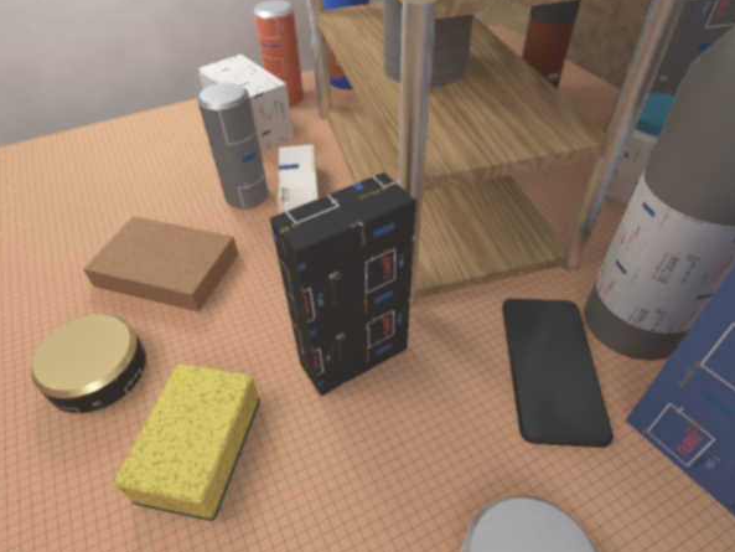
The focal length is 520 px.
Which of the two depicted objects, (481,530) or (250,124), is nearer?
(481,530)

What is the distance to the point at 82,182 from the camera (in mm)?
656

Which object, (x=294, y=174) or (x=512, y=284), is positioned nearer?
(x=512, y=284)

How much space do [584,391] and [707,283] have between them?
122 mm

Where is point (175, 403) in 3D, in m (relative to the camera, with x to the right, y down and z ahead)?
(-0.146, 0.097, 0.391)

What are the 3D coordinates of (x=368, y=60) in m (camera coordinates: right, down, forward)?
(0.001, -0.229, 0.551)

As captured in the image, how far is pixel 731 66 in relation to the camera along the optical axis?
0.978ft

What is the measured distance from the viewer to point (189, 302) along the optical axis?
19.46 inches

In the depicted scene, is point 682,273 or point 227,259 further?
point 227,259

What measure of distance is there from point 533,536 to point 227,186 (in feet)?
1.498

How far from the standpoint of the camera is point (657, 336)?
0.430 metres

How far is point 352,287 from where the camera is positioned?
365 millimetres

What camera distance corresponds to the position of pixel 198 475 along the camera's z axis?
1.154ft

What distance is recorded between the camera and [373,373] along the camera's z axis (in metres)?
0.451

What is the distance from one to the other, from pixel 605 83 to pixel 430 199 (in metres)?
0.415

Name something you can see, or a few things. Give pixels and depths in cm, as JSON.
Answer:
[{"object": "sponge", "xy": [191, 442], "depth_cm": 36.9}, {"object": "can", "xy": [88, 364], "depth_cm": 42.2}, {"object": "box", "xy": [162, 263], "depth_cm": 51.2}]

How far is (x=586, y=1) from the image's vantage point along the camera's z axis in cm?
89.8

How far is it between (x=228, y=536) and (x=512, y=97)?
1.447 ft
